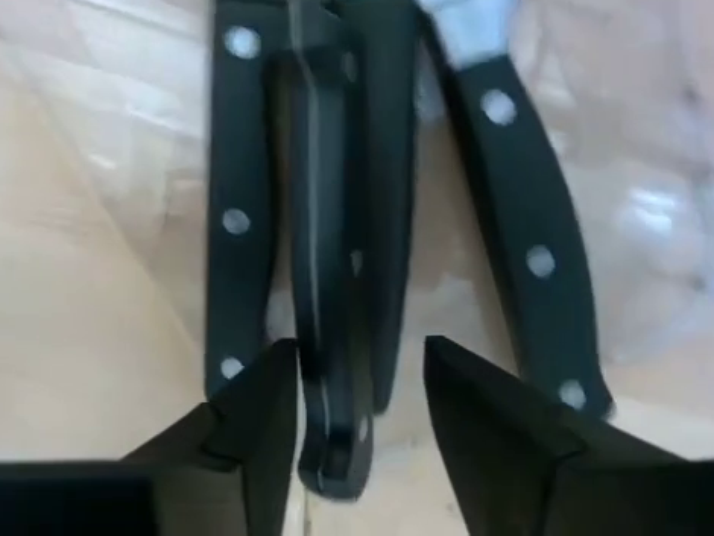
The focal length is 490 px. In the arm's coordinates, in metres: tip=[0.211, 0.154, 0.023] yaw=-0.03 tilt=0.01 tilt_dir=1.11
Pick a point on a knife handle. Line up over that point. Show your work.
Knife handle: pixel (517, 186)
Going straight down, the gripper lands at: (356, 353)
Error right in the picture ~ 0.034 m
Error up in the picture ~ 0.036 m
Picture right, in the arm's axes = (cos(yaw), sin(yaw)) = (cos(-0.03), sin(-0.03)) = (1.000, -0.030)
Picture up, in the arm's axes = (-sin(yaw), cos(yaw)) = (0.030, 1.000)
Move = error right * picture right + error up * picture up = 0.034 * (1.000, -0.030) + 0.036 * (0.030, 1.000) = (0.035, 0.035) m
Target = tip + move = (0.211, 0.154) + (0.035, 0.035) = (0.246, 0.189) m
Length of the move = sqrt(0.035**2 + 0.035**2) = 0.049 m
Already lined up (within 0.02 m)? 0.049 >= 0.02, so no
